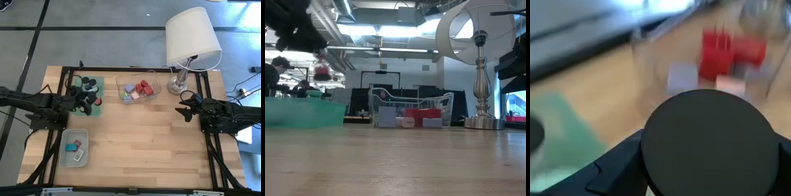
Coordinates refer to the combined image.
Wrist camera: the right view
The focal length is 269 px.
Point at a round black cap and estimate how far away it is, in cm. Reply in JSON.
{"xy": [708, 154], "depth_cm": 8.8}
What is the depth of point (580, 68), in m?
0.413
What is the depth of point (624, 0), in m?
2.298
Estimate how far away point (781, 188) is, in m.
0.086
